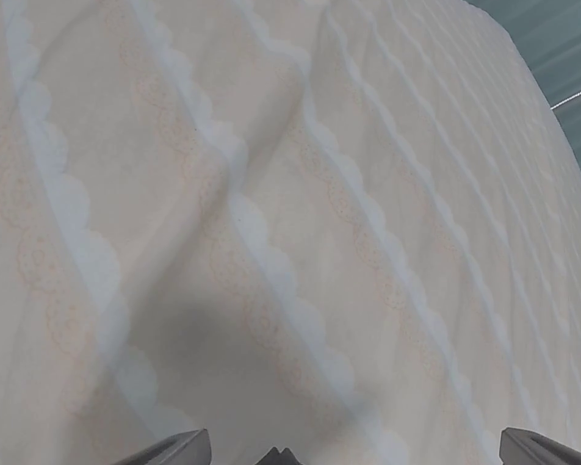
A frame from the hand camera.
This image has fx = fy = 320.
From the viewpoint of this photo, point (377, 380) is 15.7 cm away.
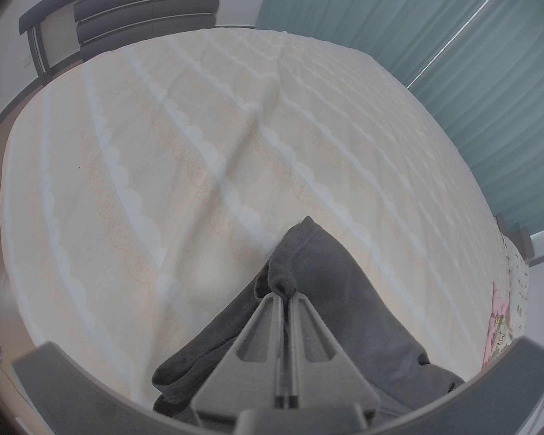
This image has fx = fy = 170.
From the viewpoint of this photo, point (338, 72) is 32.5 cm away.
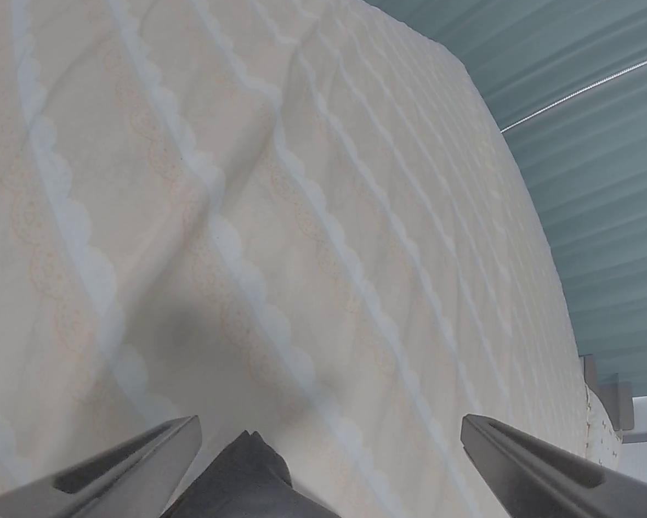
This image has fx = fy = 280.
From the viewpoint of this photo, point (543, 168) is 109.6 cm away.
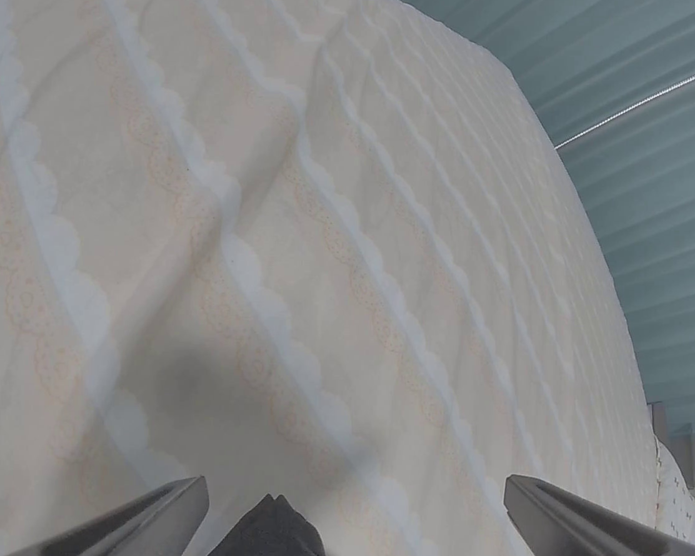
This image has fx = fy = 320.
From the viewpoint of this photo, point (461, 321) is 24.0 cm away.
